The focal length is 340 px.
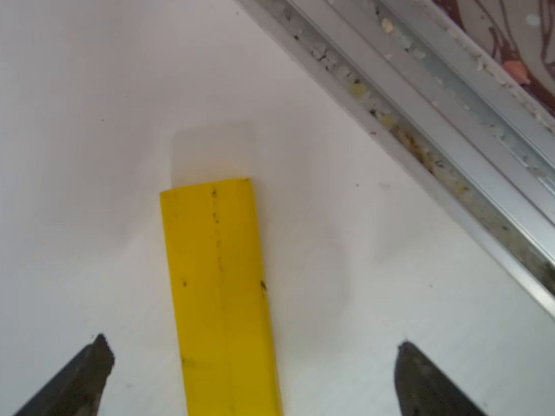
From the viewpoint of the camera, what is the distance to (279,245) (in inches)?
5.02

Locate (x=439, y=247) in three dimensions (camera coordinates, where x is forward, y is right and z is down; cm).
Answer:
(12.8, 5.6, 1.2)

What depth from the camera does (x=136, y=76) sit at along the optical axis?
0.120 m

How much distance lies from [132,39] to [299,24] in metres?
0.063

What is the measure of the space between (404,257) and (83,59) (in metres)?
0.138

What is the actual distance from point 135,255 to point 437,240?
0.110 metres

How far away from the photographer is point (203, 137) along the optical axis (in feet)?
0.402

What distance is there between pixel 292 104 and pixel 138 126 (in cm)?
5.9

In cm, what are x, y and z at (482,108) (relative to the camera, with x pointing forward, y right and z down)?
(12.5, 7.1, -3.3)

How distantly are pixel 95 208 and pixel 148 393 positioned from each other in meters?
0.069

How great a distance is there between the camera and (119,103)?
120mm

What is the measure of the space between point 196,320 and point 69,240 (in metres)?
0.058

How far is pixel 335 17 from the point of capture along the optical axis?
0.120m

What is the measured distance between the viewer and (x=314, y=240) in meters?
0.127

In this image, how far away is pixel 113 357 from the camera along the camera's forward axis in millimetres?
131

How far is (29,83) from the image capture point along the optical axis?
0.119m

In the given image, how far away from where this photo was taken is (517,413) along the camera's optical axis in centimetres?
13.4

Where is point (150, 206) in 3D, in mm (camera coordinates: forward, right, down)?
(125, -48, -1)
